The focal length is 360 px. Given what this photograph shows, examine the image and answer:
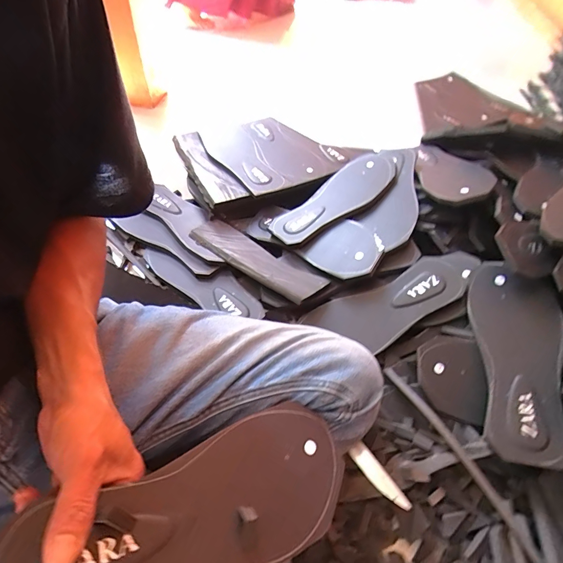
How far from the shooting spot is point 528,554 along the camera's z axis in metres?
0.36

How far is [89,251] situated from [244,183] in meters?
0.37

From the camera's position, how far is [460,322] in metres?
0.48

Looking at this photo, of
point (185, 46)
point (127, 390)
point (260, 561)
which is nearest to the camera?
point (260, 561)

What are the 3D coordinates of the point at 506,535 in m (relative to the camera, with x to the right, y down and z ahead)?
(0.234, 0.265, 0.370)

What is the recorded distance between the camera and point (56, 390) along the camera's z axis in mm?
273

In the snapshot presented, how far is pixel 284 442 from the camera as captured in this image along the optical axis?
0.32m

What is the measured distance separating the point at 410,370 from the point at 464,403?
7.1 centimetres

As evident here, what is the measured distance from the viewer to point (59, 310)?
0.986ft

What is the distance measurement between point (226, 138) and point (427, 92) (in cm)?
58.8

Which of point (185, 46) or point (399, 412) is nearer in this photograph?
point (399, 412)

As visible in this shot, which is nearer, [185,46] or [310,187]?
[310,187]

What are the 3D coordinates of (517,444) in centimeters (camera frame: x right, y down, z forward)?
(25.7, 17.8, 38.8)

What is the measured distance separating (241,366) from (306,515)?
0.14 m

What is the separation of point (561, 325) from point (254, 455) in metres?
0.40

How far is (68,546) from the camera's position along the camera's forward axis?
210 millimetres

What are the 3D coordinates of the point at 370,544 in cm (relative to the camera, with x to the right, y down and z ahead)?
(9.5, 28.1, 37.9)

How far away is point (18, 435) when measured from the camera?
299 mm

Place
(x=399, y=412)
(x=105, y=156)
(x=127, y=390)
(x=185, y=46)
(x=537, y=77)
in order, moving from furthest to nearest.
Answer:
(x=185, y=46) > (x=537, y=77) > (x=399, y=412) > (x=127, y=390) > (x=105, y=156)

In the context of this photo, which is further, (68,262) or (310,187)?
(310,187)

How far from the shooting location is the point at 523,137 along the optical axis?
1.961 ft

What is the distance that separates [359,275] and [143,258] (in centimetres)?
36.3

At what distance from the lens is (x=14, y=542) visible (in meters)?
0.21
